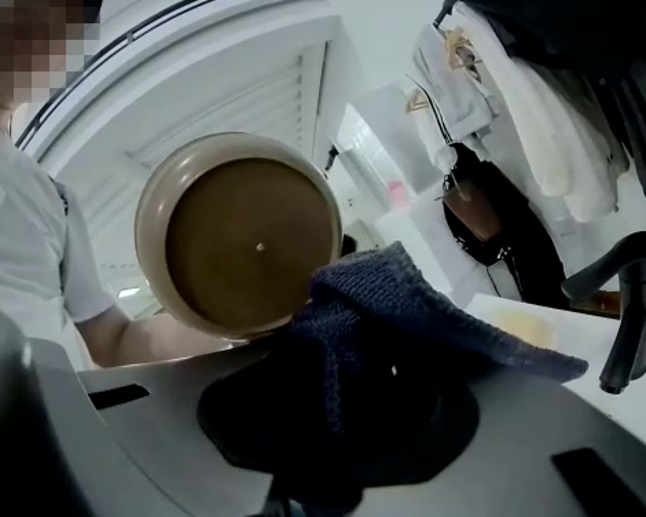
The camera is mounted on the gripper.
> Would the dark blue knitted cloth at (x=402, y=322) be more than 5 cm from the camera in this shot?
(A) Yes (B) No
A
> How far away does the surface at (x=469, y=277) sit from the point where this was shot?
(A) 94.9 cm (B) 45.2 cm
A
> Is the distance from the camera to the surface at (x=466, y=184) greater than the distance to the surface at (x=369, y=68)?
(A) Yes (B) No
B
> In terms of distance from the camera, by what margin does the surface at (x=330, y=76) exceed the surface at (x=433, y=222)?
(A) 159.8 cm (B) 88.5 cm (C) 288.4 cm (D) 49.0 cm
D
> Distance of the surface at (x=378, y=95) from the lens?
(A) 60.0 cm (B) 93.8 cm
B
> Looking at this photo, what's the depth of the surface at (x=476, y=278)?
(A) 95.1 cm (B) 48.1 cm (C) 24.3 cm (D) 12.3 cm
A
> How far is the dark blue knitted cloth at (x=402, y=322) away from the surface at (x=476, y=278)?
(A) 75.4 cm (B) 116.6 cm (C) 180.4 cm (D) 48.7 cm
B
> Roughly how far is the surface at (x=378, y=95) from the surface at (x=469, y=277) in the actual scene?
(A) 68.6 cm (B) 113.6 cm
B
